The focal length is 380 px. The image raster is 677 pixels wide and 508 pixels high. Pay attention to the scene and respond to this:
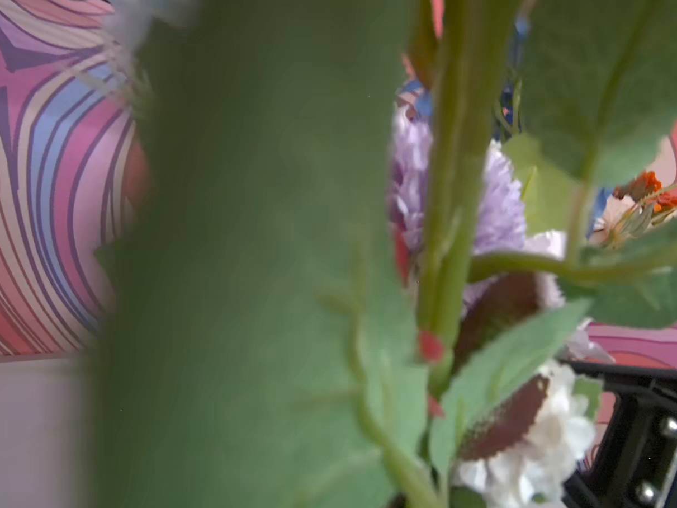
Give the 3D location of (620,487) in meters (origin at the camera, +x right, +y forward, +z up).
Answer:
(0.094, 0.108, -0.073)

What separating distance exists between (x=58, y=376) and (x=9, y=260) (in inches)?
5.26

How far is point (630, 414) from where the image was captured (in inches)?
4.55

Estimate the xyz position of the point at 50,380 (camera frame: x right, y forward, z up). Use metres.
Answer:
(-0.313, 0.478, -0.132)

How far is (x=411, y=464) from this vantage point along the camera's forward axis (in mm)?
69

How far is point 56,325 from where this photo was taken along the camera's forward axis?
53.9cm

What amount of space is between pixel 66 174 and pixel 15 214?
63 millimetres

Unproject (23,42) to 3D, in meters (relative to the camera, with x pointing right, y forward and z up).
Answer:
(-0.304, 0.441, 0.195)

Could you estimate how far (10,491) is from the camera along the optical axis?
1.170 feet

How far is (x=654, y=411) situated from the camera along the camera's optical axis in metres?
0.108

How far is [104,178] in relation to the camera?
0.512 metres

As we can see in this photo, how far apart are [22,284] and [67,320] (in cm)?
6.2

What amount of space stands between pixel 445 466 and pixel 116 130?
1.763 feet

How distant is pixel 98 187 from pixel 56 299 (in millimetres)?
140

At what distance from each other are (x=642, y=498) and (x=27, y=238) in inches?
23.49

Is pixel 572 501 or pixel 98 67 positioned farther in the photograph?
pixel 98 67

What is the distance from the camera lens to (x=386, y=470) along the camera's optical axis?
0.069m

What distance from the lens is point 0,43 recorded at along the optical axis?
1.427 ft

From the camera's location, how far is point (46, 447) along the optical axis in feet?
1.314
